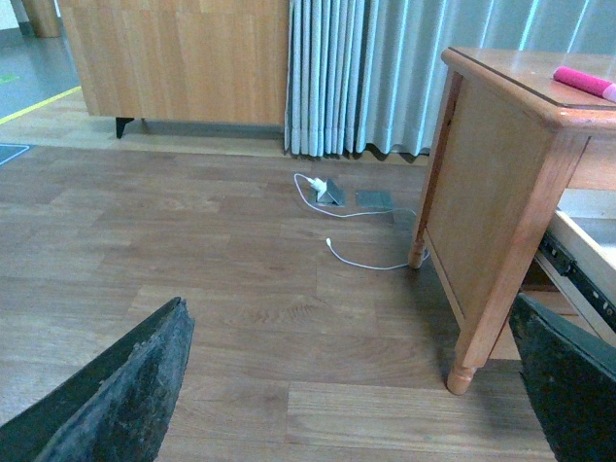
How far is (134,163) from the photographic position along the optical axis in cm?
148.3

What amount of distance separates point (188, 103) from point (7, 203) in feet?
2.471

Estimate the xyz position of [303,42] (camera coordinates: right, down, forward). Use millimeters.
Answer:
(-15, -660, 1360)

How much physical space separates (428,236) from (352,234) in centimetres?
27.6

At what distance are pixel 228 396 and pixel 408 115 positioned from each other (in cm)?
130.4

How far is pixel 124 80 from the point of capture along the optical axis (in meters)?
1.568

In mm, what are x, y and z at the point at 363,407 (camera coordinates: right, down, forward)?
(98, 307, 670)

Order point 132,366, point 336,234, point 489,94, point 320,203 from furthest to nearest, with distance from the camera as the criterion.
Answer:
point 320,203 > point 336,234 > point 489,94 > point 132,366

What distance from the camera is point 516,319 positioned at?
96 millimetres

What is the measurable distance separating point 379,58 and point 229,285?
3.348 feet

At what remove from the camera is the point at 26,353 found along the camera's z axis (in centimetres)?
74.5

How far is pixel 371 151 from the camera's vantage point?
5.561 feet

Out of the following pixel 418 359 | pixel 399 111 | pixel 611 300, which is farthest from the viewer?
pixel 399 111

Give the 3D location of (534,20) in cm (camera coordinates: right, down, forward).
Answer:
(77.6, -71.8, 132.2)

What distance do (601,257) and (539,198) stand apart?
0.091m

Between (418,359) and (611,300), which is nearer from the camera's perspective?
(611,300)

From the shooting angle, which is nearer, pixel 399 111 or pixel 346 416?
pixel 346 416

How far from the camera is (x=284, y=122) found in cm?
162.8

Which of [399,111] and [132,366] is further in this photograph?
[399,111]

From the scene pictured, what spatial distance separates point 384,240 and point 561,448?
1.050 meters

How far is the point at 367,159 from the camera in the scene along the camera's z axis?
63.48 inches

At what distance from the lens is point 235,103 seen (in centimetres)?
160.7

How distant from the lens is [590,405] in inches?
2.86
